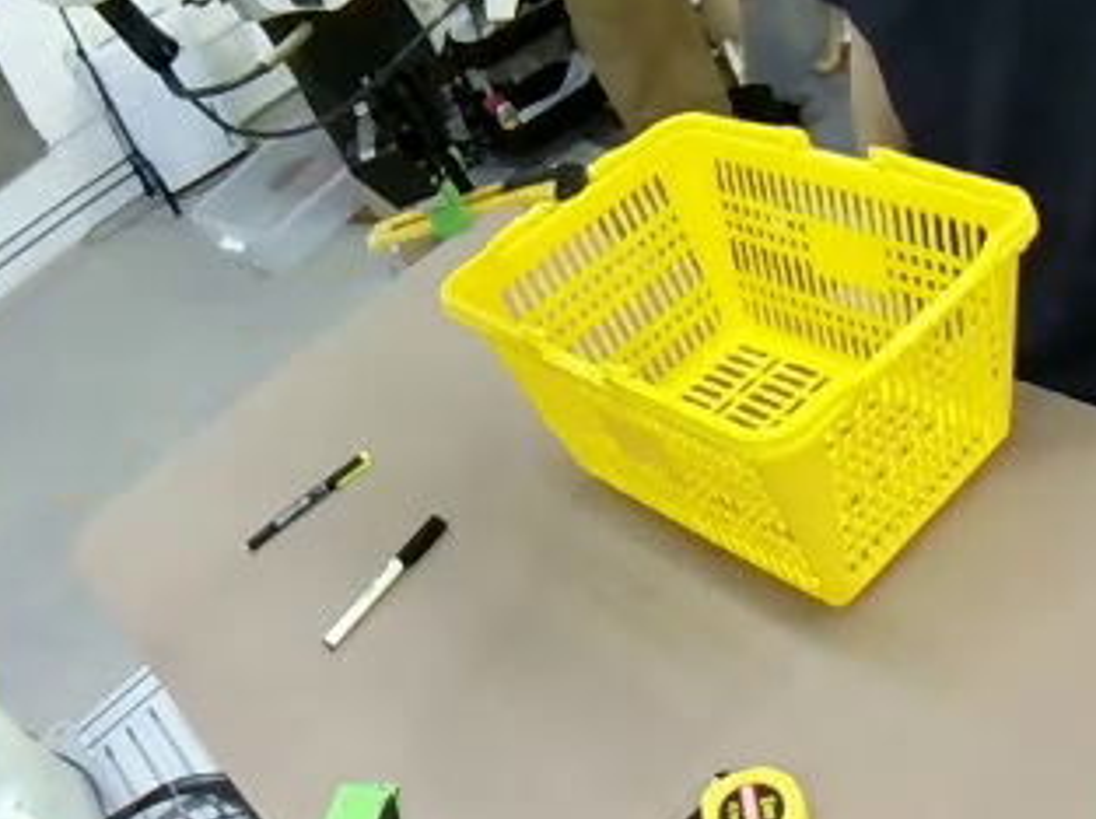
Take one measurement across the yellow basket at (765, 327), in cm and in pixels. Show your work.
Real size ≈ 35.8 cm
Edges: (572, 203), (998, 440)
Size in the image = √((998 − 572)² + (440 − 203)²) = 487 px
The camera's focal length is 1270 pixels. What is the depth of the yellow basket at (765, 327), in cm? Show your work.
Depth = focal length × real size / size in the image = 1270 × 35.8 / 487 = 93.4 cm
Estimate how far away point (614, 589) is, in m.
0.876
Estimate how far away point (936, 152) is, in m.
1.034
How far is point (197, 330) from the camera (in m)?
3.311
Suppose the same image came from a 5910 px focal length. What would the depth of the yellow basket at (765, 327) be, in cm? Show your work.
Depth = focal length × real size / size in the image = 5910 × 35.8 / 487 = 434.5 cm
